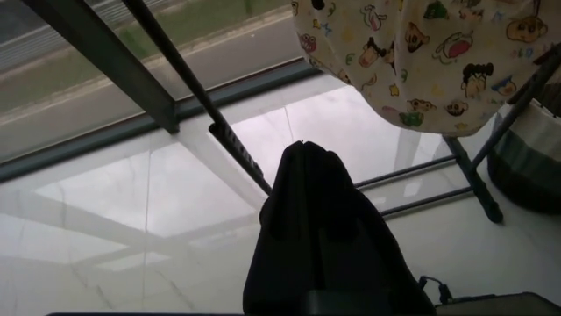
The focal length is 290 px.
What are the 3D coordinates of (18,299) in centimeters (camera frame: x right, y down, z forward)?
(-118.7, 64.1, 130.9)

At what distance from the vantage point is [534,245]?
959mm

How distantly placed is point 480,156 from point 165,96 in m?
1.46

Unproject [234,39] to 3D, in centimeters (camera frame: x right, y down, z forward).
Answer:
(-21.1, -58.8, 139.1)

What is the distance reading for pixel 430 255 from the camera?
101.4 cm

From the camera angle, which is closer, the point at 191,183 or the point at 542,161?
the point at 542,161

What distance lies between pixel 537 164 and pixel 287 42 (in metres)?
1.12

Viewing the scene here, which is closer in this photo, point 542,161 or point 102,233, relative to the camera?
point 542,161

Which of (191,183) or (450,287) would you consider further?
(191,183)

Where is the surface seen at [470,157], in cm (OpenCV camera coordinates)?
(77.2, -0.9, 113.8)

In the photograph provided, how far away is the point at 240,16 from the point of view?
50.90 inches

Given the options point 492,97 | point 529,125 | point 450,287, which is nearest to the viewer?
point 492,97

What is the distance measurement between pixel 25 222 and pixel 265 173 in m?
1.33

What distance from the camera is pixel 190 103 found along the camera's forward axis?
1.58 meters

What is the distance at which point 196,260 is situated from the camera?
46.84 inches

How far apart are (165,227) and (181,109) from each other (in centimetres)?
66.0

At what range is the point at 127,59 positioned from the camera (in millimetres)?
1279

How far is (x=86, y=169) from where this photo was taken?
157.6cm

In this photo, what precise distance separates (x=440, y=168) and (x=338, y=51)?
84.5cm

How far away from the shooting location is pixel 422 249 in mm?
1029

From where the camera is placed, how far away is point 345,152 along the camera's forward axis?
127.6 cm

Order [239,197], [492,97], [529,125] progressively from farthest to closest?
[239,197] → [529,125] → [492,97]

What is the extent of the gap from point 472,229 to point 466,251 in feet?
0.28
